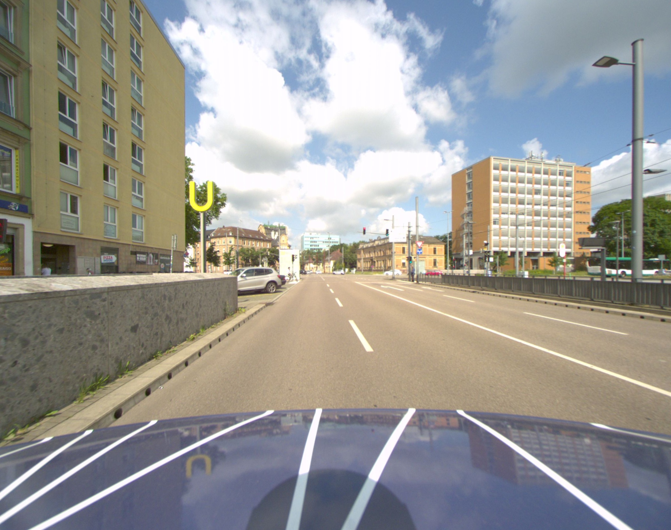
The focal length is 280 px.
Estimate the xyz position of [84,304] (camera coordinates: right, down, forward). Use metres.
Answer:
(-2.92, 0.46, 3.00)

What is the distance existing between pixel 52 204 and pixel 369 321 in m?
17.2

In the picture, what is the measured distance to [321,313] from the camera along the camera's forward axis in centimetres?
998

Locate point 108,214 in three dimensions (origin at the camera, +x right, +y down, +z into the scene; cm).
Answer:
(-1516, -331, 1754)

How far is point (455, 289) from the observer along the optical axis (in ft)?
66.9

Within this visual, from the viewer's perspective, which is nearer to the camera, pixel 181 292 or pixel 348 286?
pixel 181 292

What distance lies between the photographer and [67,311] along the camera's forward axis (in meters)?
2.81

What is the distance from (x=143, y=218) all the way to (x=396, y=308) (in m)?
21.3

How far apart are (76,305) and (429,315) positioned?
8.90 metres

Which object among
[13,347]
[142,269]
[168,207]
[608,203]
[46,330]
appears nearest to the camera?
[13,347]

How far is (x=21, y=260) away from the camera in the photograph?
12.1 m

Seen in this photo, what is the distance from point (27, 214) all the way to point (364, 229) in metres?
27.0

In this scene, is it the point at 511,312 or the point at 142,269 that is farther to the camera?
the point at 142,269

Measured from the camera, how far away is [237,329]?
712 cm

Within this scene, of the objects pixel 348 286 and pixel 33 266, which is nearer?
pixel 33 266

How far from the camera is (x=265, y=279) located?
1639 centimetres

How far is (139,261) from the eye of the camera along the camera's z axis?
2051cm

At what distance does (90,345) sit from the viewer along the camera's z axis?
3.09m

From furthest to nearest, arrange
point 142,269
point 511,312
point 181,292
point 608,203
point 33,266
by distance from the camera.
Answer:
point 608,203 → point 142,269 → point 33,266 → point 511,312 → point 181,292

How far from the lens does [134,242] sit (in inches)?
788

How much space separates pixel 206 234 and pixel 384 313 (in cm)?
3584

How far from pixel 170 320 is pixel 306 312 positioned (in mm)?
5903

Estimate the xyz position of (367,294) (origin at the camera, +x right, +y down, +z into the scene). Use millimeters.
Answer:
(1870, 1747, 16452)
